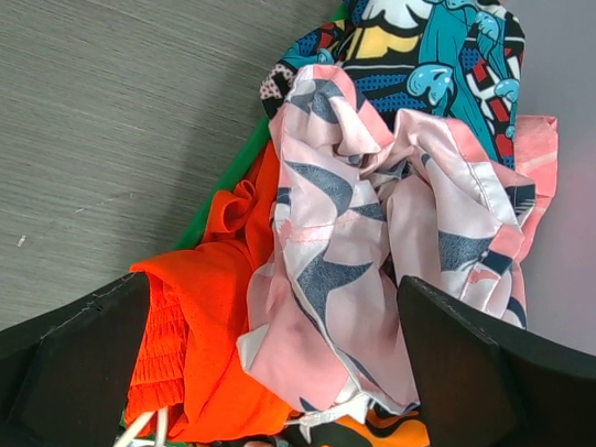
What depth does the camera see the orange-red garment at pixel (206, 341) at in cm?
It's about 24.3 centimeters away.

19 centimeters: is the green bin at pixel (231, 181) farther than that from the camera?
Yes

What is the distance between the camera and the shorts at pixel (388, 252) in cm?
Its depth is about 25.1 centimeters.

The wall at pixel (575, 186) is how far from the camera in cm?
Looks like 37.2 centimeters.

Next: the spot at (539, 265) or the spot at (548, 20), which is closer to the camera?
The spot at (539, 265), I think.

